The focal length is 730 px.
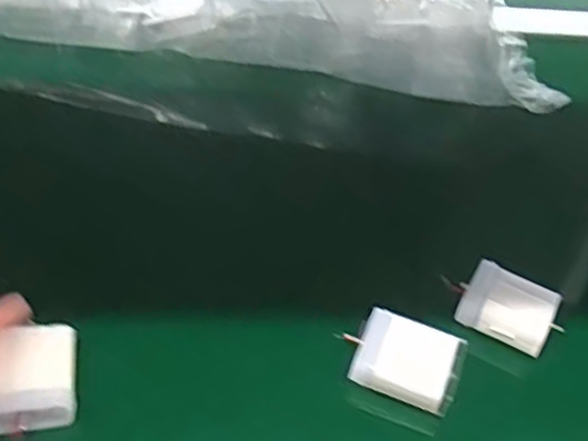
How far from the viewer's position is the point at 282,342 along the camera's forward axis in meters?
0.40

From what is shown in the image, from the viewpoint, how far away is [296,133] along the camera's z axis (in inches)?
25.47

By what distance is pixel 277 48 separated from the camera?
0.56 meters

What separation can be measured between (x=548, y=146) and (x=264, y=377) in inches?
21.25

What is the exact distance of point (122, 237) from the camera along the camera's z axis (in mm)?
660

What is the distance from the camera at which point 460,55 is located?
0.55 metres

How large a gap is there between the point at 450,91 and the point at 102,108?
27.9cm

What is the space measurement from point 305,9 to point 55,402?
13.37 inches

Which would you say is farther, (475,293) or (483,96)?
(483,96)

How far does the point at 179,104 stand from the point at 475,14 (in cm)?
25.8

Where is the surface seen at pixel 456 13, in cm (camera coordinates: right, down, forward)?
(12.0, -15.3, 53.8)

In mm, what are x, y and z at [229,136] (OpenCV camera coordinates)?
(-57, -74, 651)

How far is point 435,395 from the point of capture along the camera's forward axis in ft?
1.19

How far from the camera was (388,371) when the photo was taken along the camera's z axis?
0.36 meters

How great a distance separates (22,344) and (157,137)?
0.31 m

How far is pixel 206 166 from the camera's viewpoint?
658mm

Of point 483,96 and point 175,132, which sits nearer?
point 483,96

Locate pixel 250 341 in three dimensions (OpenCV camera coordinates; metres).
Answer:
(-0.023, 0.065, 0.395)

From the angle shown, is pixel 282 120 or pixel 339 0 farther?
pixel 282 120

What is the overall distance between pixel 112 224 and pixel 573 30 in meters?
0.45

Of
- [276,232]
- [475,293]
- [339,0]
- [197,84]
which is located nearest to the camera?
[475,293]

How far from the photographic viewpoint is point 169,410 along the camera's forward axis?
37.2 centimetres

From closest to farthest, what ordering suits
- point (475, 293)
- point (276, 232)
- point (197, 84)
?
point (475, 293)
point (197, 84)
point (276, 232)
